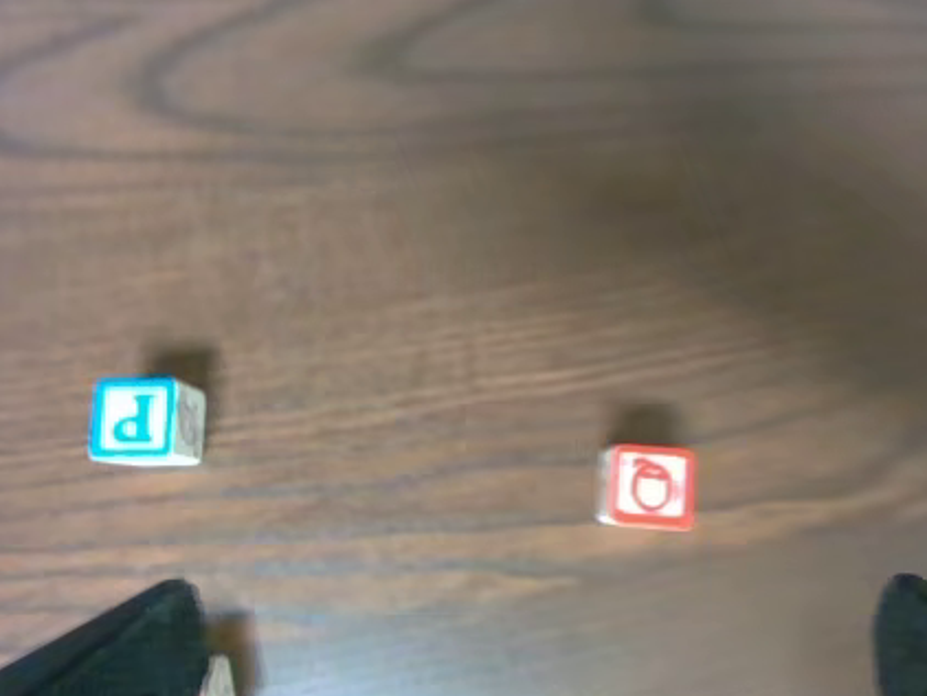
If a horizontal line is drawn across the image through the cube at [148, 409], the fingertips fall below it.
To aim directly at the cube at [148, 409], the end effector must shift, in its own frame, down.
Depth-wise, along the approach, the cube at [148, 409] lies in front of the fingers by 162 mm.
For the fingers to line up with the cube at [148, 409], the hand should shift 143 mm left.
